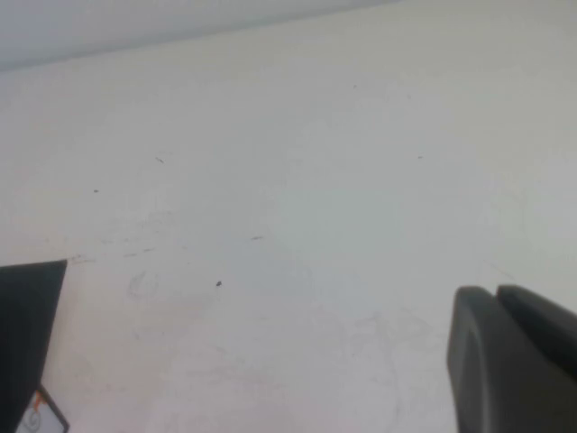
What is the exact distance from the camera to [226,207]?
405mm

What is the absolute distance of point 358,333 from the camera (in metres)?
0.296

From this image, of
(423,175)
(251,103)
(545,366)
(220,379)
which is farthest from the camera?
(251,103)

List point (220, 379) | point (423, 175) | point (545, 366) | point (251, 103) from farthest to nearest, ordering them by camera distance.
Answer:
1. point (251, 103)
2. point (423, 175)
3. point (220, 379)
4. point (545, 366)

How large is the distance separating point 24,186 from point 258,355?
11.51 inches

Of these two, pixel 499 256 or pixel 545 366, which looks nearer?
pixel 545 366

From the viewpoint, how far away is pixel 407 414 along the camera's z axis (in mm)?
255

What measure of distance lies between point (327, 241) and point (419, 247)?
0.194ft

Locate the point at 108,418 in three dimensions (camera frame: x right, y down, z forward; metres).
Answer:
(-0.088, 0.100, 0.280)

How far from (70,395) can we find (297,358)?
0.406 ft

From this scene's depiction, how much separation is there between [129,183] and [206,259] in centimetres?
13.1

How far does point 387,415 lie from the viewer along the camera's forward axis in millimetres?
256

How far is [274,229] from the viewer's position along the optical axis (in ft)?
1.238

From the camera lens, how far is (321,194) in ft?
1.316

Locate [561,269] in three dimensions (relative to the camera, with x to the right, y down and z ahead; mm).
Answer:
(158, 26, 309)

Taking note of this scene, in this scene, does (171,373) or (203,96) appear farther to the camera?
(203,96)

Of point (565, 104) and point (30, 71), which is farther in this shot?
point (30, 71)

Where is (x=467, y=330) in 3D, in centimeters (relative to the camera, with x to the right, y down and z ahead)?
(3.3, 1.9, 9.8)

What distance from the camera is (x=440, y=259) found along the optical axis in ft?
1.081

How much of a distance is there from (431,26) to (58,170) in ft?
1.400

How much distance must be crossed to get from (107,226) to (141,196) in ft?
0.132

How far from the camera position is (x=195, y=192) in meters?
0.427

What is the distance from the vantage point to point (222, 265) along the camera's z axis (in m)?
0.355
